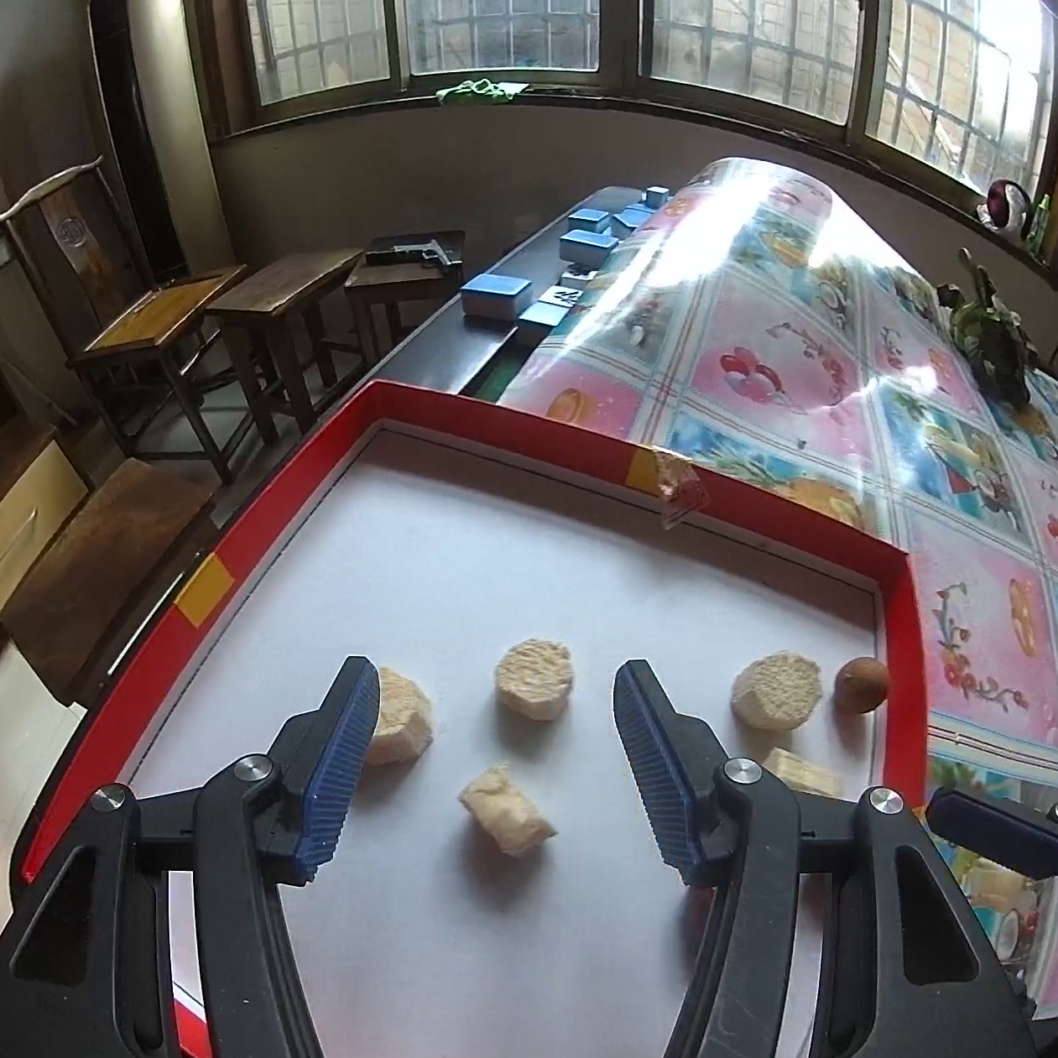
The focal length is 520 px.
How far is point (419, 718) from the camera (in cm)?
14.6
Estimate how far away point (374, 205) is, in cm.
128.1
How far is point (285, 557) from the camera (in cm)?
20.1
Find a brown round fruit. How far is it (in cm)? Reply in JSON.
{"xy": [862, 683], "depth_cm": 14.8}
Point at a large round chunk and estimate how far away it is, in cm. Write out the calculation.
Position in the image: (535, 675)
Edge pixels: (521, 714), (546, 640)
Apparent size = √((546 - 521)² + (714 - 640)²) = 78 px
Actual size ≈ 2.5 cm
Depth = focal length × actual size / apparent size = 520 × 2.5 / 78 = 16.7 cm
